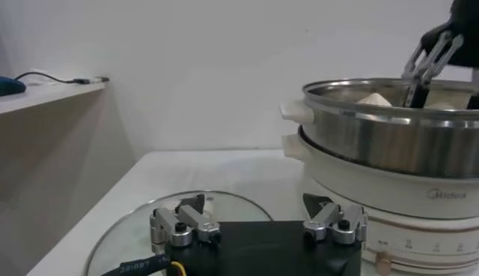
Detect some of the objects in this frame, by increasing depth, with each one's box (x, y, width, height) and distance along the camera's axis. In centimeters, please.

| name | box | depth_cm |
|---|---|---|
| stainless steel steamer pot | [299, 79, 180, 99] | 24.8 |
| white electric cooker | [281, 80, 198, 195] | 27.9 |
| dark blue computer mouse | [0, 76, 26, 21] | 46.4 |

